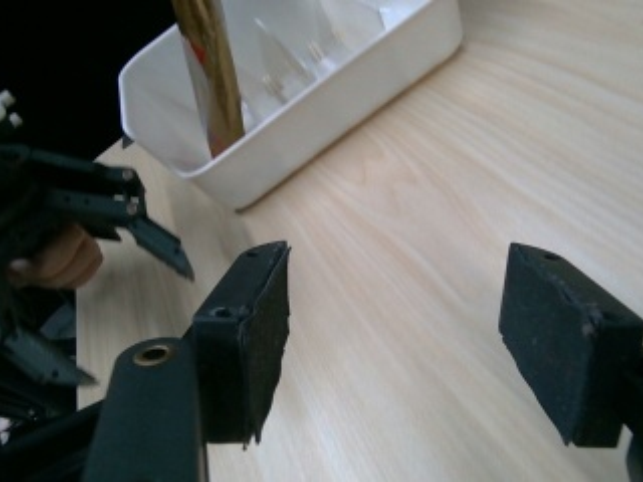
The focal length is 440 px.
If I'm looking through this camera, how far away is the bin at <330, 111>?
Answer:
0.291 metres
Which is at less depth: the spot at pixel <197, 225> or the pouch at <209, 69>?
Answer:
The pouch at <209, 69>
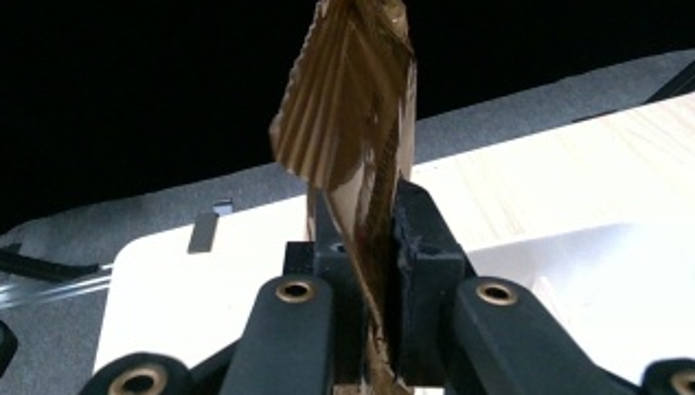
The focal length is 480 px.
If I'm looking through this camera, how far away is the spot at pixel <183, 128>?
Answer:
1.109 metres
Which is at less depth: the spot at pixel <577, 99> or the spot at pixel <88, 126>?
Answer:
The spot at pixel <88, 126>
